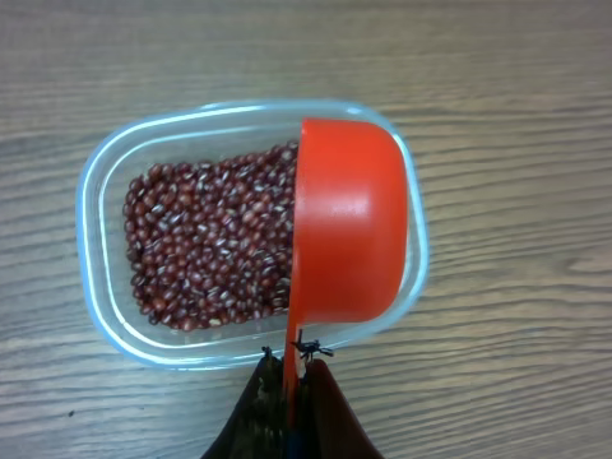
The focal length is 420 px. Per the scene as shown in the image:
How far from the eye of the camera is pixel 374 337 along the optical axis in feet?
0.86

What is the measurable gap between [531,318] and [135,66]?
0.31 m

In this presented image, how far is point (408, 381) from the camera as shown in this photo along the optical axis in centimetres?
26.3

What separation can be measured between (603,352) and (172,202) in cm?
30.1

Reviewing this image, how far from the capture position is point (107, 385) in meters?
0.24

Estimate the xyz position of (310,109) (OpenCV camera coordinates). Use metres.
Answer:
(0.002, -0.058, 0.199)

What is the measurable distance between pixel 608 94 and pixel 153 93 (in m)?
0.33

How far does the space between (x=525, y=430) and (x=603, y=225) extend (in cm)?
15.5

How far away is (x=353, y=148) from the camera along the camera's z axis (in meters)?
0.10

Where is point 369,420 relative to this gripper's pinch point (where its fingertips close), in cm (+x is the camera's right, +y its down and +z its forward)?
(4.0, 8.3, 16.1)

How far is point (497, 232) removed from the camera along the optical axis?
0.28m

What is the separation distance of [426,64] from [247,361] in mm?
235

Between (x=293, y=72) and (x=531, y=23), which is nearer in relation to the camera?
(x=293, y=72)

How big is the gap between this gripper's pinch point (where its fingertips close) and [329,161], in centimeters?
5.1

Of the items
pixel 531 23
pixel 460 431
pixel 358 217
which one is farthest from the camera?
pixel 531 23

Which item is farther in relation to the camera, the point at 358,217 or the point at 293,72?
the point at 293,72

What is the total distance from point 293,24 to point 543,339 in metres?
0.27

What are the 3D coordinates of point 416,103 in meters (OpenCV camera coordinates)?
(0.077, -0.087, 0.288)

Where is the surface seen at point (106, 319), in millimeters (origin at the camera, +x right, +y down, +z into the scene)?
(-83, 38, 172)

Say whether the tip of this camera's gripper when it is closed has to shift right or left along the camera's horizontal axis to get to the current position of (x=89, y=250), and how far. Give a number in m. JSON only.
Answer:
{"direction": "left", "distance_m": 0.091}

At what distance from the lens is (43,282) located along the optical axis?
23.8 centimetres

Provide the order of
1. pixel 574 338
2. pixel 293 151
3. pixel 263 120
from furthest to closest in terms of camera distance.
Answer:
pixel 574 338 > pixel 293 151 > pixel 263 120

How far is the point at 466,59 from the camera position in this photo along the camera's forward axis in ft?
0.98

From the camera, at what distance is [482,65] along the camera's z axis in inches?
11.80

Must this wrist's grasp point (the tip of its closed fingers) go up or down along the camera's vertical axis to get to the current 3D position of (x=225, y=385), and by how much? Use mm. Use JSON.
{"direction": "down", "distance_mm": 58}

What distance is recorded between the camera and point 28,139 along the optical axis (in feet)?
0.81

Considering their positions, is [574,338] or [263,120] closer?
[263,120]
